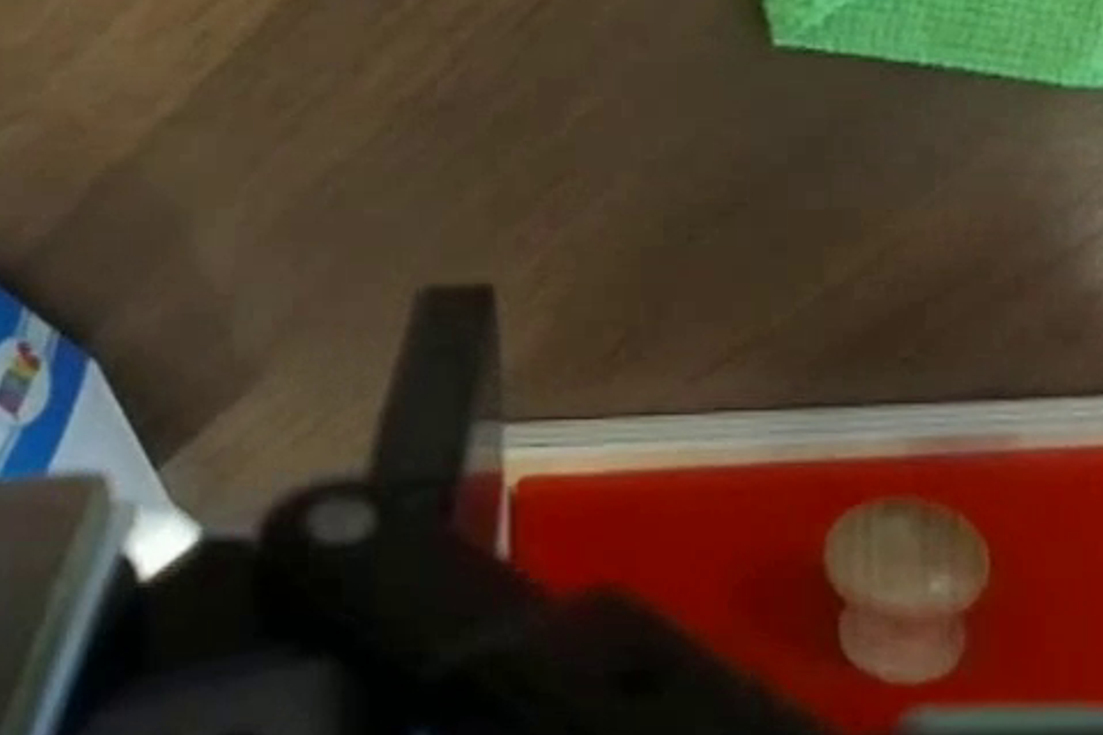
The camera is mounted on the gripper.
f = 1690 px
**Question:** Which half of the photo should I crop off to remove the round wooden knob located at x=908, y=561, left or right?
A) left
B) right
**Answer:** B) right

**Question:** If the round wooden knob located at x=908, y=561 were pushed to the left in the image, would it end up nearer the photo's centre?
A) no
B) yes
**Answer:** B) yes

